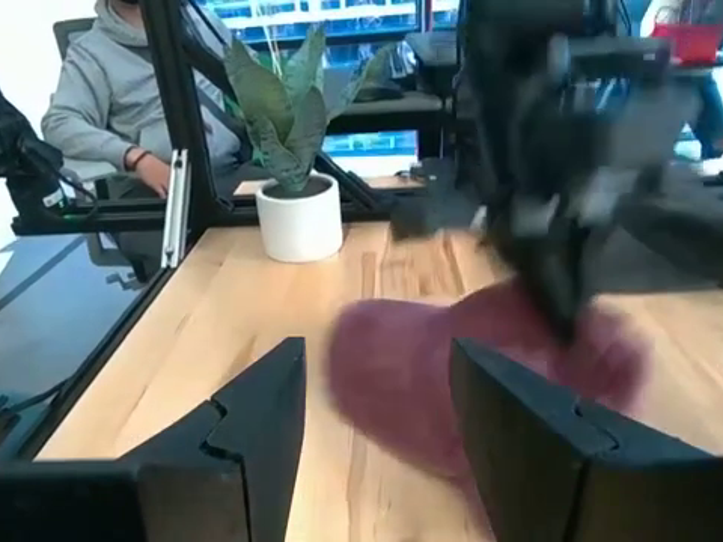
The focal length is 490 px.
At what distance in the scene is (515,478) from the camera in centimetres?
7.6

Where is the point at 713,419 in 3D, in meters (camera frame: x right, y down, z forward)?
(0.229, 0.097, 0.327)

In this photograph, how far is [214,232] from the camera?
639mm

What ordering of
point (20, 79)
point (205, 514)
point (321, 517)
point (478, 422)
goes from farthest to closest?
point (20, 79)
point (321, 517)
point (478, 422)
point (205, 514)

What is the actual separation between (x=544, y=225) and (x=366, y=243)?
320 millimetres

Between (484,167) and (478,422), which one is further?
(484,167)

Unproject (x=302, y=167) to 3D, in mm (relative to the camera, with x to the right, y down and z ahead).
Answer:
(-64, -110, 521)

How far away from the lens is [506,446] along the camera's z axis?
0.259ft

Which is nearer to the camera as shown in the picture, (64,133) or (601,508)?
(601,508)

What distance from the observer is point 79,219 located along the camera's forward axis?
25.88 inches

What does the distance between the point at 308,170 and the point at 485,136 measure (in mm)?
284

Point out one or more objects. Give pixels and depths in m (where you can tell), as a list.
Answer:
- cap (398, 372)
- seated person (134, 91): 1.270 m

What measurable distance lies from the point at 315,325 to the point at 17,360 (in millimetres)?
1800

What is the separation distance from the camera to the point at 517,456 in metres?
0.076

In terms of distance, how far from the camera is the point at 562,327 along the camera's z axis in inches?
11.74

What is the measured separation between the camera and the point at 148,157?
1232mm

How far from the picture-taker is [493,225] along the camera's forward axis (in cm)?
29.6

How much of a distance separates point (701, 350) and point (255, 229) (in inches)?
19.31
